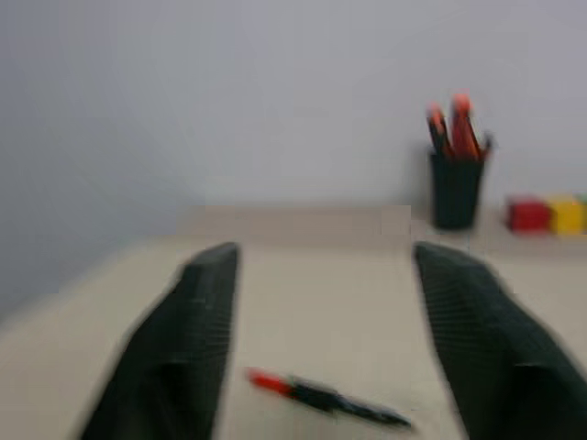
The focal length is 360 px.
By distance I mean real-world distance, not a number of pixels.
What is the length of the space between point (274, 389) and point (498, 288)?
0.814 ft

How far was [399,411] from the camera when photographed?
0.25m

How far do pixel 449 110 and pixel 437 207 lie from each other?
0.16m

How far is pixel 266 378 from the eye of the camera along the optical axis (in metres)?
0.29

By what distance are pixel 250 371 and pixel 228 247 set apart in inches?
9.45

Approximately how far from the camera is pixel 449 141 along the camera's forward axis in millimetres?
466

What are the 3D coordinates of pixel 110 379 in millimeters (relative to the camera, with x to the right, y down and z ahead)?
(-31, 28, 62)

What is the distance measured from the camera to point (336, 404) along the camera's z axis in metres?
0.26

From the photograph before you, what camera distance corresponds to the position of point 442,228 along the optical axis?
506 millimetres

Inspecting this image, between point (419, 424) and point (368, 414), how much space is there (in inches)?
1.34

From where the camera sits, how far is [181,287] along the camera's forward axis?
73 millimetres

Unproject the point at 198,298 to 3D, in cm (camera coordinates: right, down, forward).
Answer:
(-1.8, 1.5, 6.9)

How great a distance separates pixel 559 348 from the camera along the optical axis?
6.2cm

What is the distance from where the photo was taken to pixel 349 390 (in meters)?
0.27

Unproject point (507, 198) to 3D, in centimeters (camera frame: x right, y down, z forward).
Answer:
(33.6, -3.5, 56.1)

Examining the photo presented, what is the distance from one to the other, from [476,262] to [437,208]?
0.45 meters

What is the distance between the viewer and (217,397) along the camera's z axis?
0.08 m
